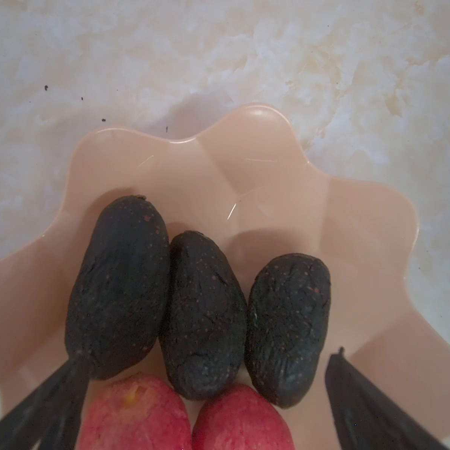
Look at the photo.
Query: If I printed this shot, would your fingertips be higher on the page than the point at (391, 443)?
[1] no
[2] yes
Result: 2
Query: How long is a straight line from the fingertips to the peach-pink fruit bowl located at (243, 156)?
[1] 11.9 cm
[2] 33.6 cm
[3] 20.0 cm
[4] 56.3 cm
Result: 1
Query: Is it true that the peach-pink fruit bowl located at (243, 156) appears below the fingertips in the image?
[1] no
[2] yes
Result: 1
